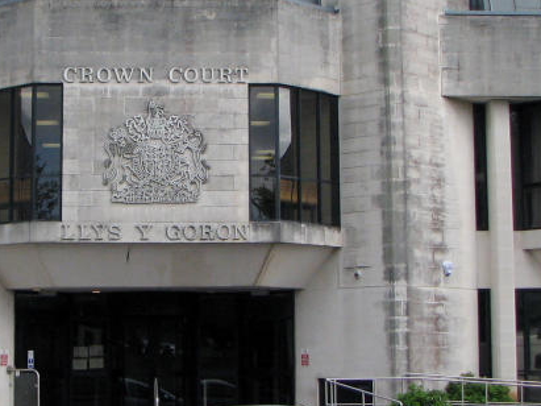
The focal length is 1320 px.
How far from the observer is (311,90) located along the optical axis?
88.4 ft

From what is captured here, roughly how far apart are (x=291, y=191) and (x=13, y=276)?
19.6 ft

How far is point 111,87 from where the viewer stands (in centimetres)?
2596

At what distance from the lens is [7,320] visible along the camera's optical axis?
27751 millimetres

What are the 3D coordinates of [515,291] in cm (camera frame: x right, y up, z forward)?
(512, -185, 2844)

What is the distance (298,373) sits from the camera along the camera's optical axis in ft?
92.0

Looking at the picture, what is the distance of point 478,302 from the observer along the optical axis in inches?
1119

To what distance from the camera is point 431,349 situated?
26927 mm

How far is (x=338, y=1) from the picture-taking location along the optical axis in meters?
27.7

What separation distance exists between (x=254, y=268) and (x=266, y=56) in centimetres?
426

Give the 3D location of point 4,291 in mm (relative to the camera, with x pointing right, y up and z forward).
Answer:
(-5583, -1875, 27572)

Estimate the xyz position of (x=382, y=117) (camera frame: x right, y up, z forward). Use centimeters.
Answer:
(226, 173, 2704)

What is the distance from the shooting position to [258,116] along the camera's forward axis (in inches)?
1038

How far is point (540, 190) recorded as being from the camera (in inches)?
1129

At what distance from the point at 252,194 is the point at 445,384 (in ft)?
17.6

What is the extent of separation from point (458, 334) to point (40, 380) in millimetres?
9068

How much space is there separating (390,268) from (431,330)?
4.94 feet

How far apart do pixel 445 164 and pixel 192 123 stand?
5.53 m
